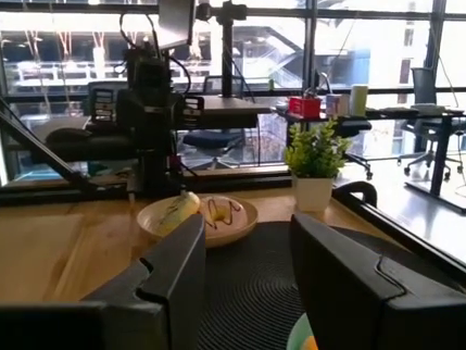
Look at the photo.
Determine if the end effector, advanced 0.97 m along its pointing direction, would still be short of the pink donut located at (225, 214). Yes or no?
No
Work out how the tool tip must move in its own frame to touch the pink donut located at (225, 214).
Left 0.003 m / down 0.204 m / forward 0.390 m
